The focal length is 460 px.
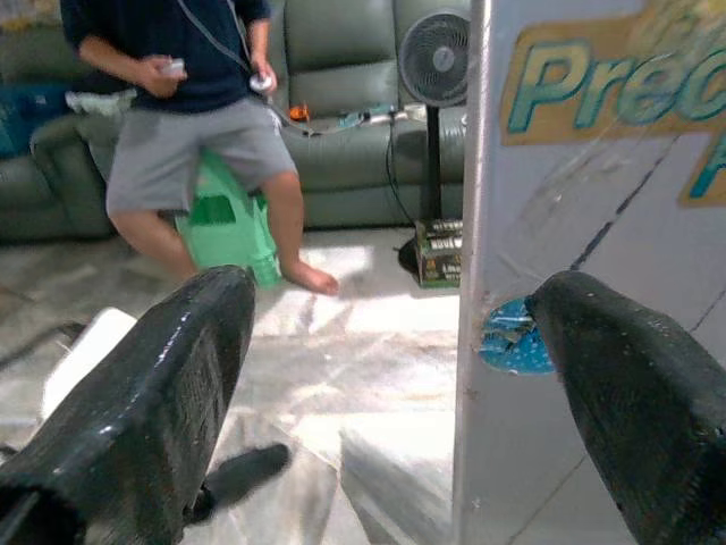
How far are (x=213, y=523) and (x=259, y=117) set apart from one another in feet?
3.273

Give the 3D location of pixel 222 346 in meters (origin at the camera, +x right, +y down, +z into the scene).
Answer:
(-0.025, 0.014, 0.081)

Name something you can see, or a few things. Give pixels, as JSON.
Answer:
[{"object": "person", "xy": [194, 126]}]

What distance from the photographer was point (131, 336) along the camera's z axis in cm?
7.2

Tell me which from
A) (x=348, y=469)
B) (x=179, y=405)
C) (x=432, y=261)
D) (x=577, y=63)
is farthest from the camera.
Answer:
(x=432, y=261)

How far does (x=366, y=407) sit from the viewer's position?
1.114 metres

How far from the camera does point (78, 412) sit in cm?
5.8

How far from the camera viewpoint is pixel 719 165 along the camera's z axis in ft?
0.783

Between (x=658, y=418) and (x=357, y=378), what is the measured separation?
3.822 feet

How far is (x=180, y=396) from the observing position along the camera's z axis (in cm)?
6.6

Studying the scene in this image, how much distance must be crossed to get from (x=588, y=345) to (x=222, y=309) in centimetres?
6.6

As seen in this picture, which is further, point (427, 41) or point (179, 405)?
point (427, 41)

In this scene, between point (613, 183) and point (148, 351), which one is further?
point (613, 183)

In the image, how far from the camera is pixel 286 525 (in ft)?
2.989

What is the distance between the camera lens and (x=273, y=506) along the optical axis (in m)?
0.943

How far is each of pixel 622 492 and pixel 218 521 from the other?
41.06 inches

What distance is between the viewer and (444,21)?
1209 millimetres

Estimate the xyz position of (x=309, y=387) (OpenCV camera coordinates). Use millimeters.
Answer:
(-140, 313, 1193)
